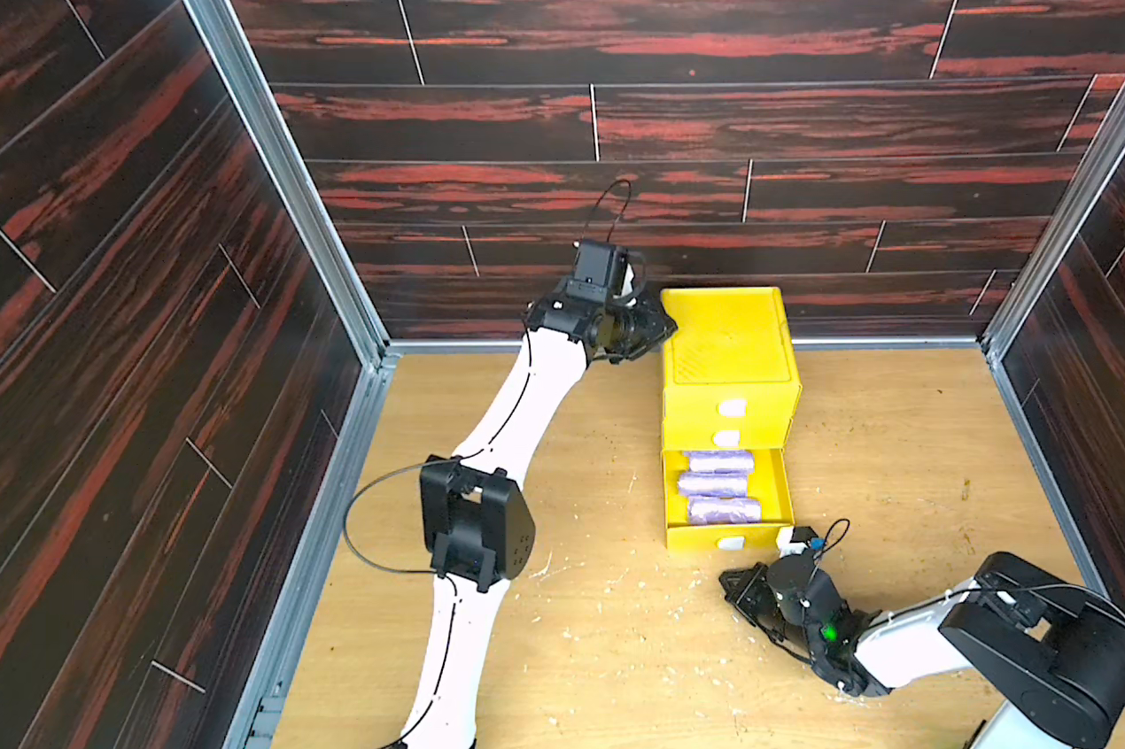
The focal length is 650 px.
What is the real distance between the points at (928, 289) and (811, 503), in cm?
46.5
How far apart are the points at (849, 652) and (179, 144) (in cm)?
96.1
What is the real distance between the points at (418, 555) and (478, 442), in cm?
13.2
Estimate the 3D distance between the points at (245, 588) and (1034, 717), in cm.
93.7
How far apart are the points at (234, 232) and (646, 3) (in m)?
0.61
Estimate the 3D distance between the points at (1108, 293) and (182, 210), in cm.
124.2
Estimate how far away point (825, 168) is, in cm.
97.1
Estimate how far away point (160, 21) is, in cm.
73.9
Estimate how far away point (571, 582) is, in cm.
94.1
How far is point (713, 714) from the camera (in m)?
0.82
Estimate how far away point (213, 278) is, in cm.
82.9
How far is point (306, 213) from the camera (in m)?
1.01
